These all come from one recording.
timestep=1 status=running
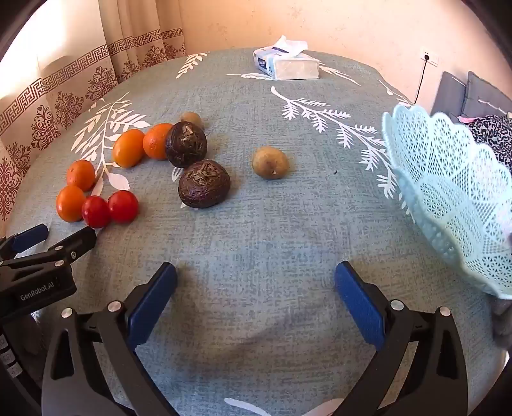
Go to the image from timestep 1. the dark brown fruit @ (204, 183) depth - 13.1cm
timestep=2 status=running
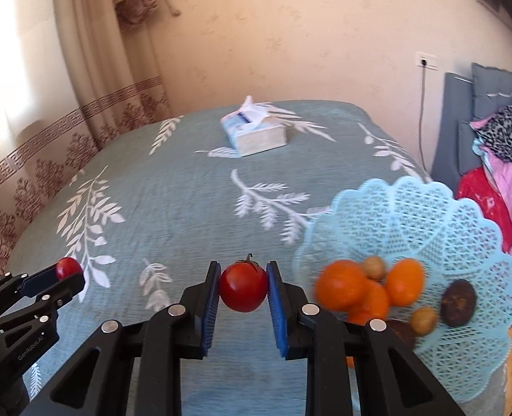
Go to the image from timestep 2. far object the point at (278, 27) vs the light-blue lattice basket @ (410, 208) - The point at (278, 27)
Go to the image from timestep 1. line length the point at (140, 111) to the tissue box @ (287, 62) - 26.1cm
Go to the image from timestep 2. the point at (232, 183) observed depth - 32.9cm
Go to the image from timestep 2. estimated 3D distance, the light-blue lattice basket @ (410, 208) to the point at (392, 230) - 3.2cm
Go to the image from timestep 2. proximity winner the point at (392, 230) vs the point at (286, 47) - The point at (392, 230)
